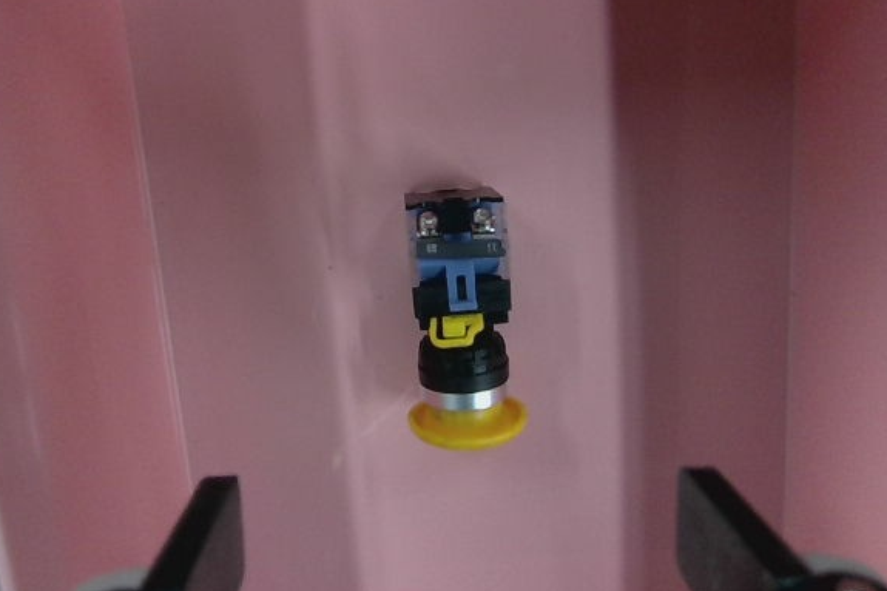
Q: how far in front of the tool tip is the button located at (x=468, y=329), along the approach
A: 5.4 centimeters.
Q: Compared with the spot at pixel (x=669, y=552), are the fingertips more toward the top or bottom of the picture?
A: Top.
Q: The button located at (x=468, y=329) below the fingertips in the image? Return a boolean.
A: False.
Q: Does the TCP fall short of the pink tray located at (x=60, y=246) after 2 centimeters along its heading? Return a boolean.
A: True
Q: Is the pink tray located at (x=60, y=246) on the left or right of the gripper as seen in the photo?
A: Left.
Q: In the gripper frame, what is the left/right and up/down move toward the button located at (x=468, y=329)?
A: Right by 0.7 centimeters, then up by 2.3 centimeters.
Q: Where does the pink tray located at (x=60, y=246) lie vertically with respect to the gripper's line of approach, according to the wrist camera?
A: Up by 5.0 centimeters.
